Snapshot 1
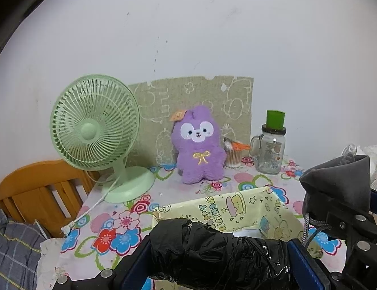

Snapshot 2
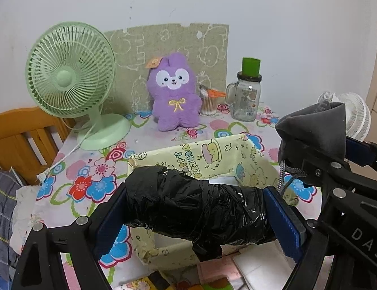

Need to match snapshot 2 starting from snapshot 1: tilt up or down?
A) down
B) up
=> A) down
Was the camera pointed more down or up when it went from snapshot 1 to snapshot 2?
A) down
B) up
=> A) down
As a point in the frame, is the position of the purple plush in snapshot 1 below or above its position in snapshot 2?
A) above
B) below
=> B) below
